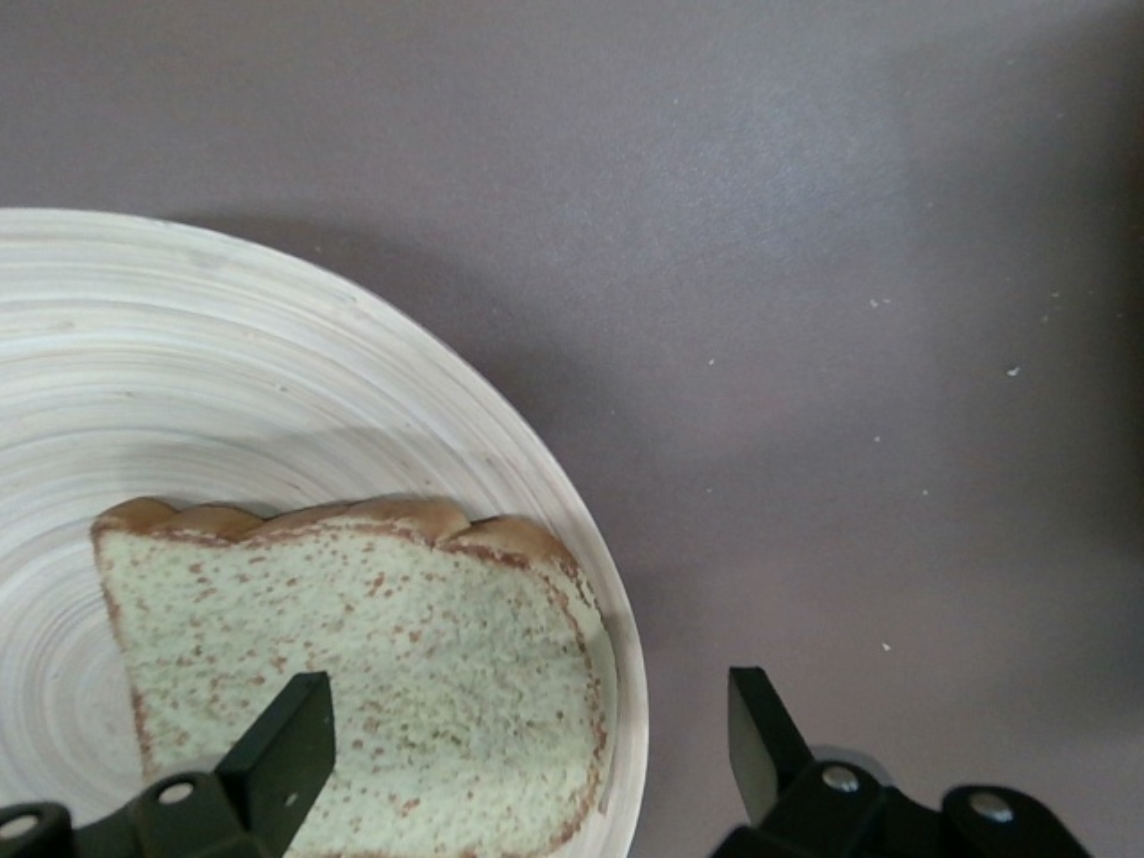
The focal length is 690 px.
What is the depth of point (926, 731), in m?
0.247
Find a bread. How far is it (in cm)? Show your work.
Location: (358, 644)
Opposite edges: (129, 677), (614, 677)
Size in the image = 614 - 129 = 485 px
Actual size ≈ 13.7 cm
Depth = focal length * actual size / size in the image = 690 * 13.7 / 485 = 19.5 cm
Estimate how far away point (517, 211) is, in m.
0.201
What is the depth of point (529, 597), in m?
0.188
